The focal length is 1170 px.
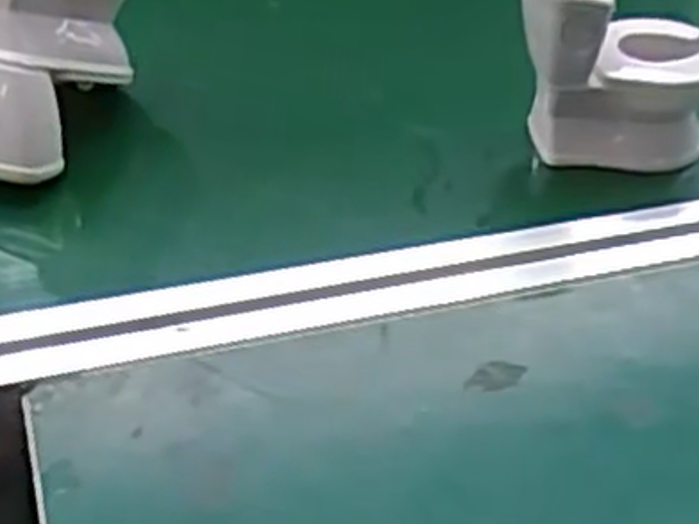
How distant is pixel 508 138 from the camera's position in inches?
37.16

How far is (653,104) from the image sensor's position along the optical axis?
21.56 inches

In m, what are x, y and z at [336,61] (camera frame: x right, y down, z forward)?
(-0.005, -0.148, 0.914)

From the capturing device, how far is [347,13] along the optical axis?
2.905 feet

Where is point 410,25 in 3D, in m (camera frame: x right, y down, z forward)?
(0.048, -0.172, 0.895)

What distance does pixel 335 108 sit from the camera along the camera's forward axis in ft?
3.094

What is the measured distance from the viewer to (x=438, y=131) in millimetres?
955

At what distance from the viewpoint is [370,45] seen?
90.6 centimetres

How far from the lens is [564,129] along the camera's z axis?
565 mm

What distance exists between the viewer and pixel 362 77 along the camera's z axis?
3.012 ft

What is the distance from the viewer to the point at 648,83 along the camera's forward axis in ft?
1.793
